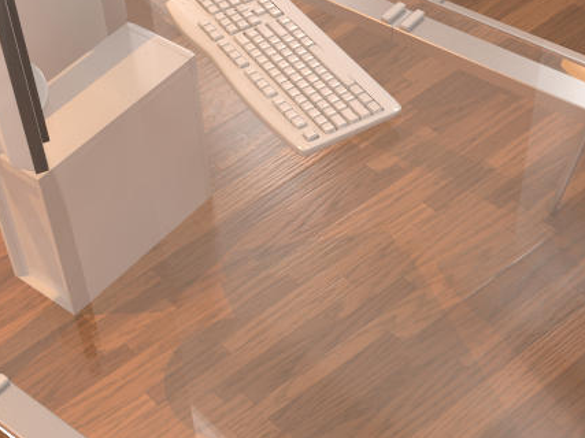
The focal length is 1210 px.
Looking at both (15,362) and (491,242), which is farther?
(491,242)

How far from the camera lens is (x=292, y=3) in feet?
7.08

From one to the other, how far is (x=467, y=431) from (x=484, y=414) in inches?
1.4

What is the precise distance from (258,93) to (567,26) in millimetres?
1558

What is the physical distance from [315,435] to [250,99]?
0.64 meters

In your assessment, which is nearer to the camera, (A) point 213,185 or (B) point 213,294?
(B) point 213,294

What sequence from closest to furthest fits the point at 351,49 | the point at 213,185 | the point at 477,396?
the point at 477,396 < the point at 213,185 < the point at 351,49

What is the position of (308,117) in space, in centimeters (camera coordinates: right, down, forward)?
(2, -16, 193)

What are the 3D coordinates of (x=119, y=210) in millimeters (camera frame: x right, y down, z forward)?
(-262, -14, 1838)

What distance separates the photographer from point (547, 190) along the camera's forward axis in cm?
183

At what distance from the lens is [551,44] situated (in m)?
2.06

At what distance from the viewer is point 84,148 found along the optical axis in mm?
1939

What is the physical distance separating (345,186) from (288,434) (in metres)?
0.45

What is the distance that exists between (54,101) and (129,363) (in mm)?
580

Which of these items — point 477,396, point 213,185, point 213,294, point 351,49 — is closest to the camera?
point 477,396

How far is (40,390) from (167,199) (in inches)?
15.3

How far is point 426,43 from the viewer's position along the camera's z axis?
2080mm

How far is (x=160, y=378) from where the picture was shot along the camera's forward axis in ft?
5.29

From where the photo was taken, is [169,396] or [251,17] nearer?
[169,396]

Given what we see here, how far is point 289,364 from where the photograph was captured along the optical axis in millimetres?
1621

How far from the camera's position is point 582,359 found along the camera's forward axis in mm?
1611

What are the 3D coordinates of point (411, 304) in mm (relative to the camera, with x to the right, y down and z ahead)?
(162, 118, 1686)

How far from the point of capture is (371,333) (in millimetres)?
1653
